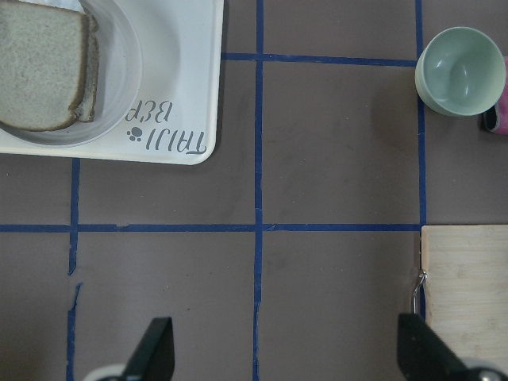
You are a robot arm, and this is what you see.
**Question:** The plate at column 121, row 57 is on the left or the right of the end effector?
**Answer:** Left, that's it.

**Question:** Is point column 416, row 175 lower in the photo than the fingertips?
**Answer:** No.

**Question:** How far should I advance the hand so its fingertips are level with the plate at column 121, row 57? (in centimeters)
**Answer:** About 34.2cm.

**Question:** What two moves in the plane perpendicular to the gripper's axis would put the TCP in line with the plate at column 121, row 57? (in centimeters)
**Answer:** It's 18.8cm to the left and 19.4cm up.

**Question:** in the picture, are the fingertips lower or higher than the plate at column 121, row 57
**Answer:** In the picture, the fingertips appear lower than the plate at column 121, row 57.

